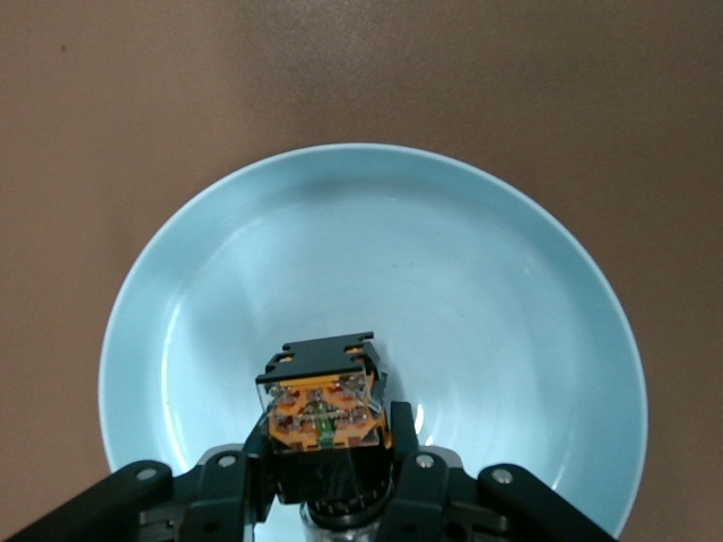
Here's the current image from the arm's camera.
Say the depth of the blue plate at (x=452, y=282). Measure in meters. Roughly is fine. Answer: About 0.15m.
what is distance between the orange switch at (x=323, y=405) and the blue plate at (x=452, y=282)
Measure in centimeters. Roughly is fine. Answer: About 6cm.
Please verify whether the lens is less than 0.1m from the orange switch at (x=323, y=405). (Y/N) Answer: N.
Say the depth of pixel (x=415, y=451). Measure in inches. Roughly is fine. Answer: About 5in.
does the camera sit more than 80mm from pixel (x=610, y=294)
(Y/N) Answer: Y.
